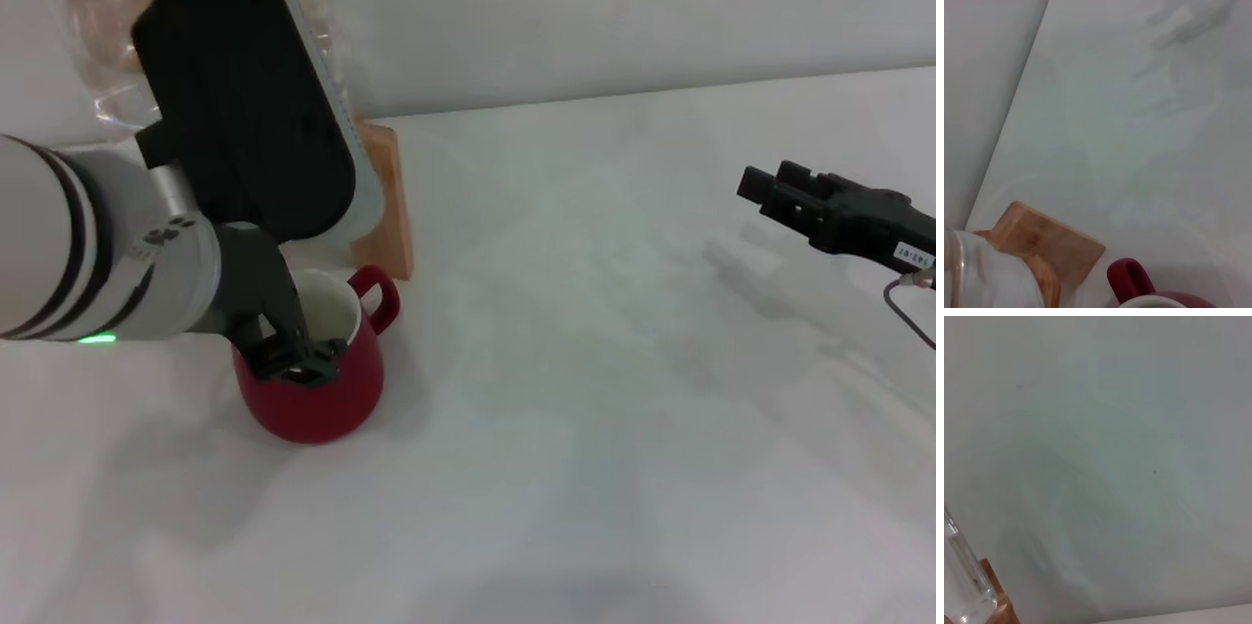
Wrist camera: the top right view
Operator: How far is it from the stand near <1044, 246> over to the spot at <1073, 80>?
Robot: 236 mm
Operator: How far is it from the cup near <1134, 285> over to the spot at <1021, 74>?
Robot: 326 mm
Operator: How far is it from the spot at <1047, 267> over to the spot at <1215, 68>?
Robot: 247 mm
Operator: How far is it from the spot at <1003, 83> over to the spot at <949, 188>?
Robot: 144 mm
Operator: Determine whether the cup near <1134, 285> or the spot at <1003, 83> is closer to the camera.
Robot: the cup near <1134, 285>
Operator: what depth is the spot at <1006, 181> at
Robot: 445 mm
